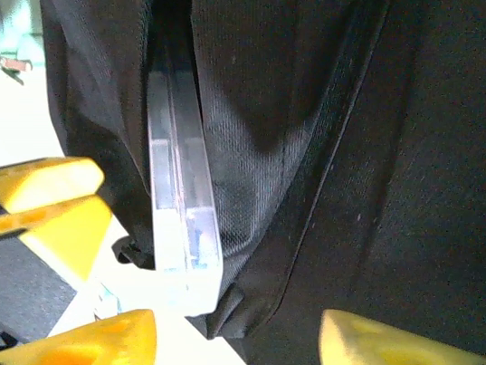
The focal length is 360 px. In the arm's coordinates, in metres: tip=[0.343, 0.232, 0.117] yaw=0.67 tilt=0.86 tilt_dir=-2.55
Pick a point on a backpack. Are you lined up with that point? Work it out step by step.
Backpack: at (418, 163)
Going straight down, the gripper lands at: (352, 256)
Error right in the image: about 0.017 m
Error up in the image: about 0.040 m
Image right, in the arm's axes = (cos(yaw), sin(yaw)) = (cos(0.67), sin(0.67)) = (0.784, 0.621)
Image up, in the arm's axes = (-sin(yaw), cos(yaw)) = (-0.621, 0.784)
Move = error right * image right + error up * image up = 0.017 * (0.784, 0.621) + 0.040 * (-0.621, 0.784) = (-0.012, 0.042) m
Goal = tip + move = (0.343, 0.232) + (-0.012, 0.042) = (0.331, 0.274) m
Distance to move = sqrt((-0.012)^2 + 0.042^2) = 0.044 m
Lined up (within 0.02 m)? 0.044 >= 0.02, so no
